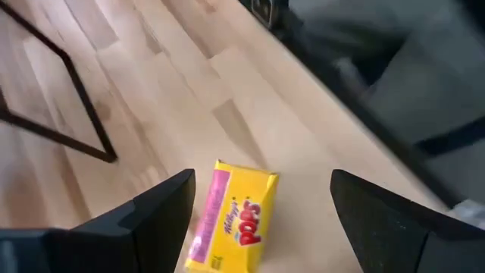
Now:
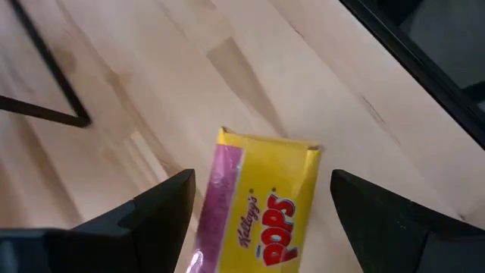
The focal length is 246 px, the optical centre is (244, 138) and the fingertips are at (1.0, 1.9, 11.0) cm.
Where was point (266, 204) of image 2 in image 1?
[243, 207]
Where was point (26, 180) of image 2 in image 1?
[57, 201]
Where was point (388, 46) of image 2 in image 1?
[353, 110]
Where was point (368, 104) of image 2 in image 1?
[330, 150]
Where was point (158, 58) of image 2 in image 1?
[174, 112]
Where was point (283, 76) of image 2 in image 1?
[268, 128]
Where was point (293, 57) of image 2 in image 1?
[277, 114]
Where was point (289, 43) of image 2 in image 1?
[274, 105]
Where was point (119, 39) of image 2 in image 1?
[146, 97]
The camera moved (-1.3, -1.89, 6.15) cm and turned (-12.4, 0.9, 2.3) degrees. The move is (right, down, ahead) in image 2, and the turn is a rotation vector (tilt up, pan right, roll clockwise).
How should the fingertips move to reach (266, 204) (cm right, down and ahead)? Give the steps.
Same point in image 1: (243, 207)
Lens distortion: small
Corrected for the turn = (243, 207) rotated by (12.4, -0.9, -2.3) degrees = (241, 152)
Shift in y = 152 - 204 = -52 px
Pixels from centre = 152 - 138 = 14 px
Depth = (focal length × move down - pixels from centre × move ahead) / shift = (246 × (-1.89) - 14 × 6.15) / (-52) = (-464.94 - 86.1) / (-52) = -551.04 / (-52) = 10.6 cm
Right of the camera = (x - centre x) × depth / focal length = (266 - 244) × 10.6 / 246 = 0.9 cm
Down from the camera = (y - centre y) × depth / focal length = (204 - 138) × 10.6 / 246 = 2.8 cm
From the fingertips = (right, down, depth) - fingertips = (0.9, 2.8, 10.6) - (1.0, 1.9, 11.0) = (-0.1, 0.9, -0.4) cm
Between the fingers? yes
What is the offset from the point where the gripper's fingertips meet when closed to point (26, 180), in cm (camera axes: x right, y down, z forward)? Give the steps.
Same point in image 1: (57, 201)
Lens distortion: small
Corrected for the turn = (57, 201) rotated by (12.4, -0.9, -2.3) degrees = (59, 154)
Shift in x = 59 - 26 = 33 px
Pixels from centre = 59 - 244 = -185 px
Depth = (focal length × move right - pixels from centre × move ahead) / shift = (246 × (-1.3) - (-185) × 6.15) / 33 = (-319.8 - (-1137.75)) / 33 = 817.95 / 33 = 24.8 cm
Right of the camera ≈ -22.2 cm
Down from the camera ≈ 4.3 cm
From the fingertips = (right, down, depth) - fingertips = (-22.2, 4.3, 24.8) - (1.0, 1.9, 11.0) = (-23.2, 2.4, 13.8) cm
Between the fingers? no
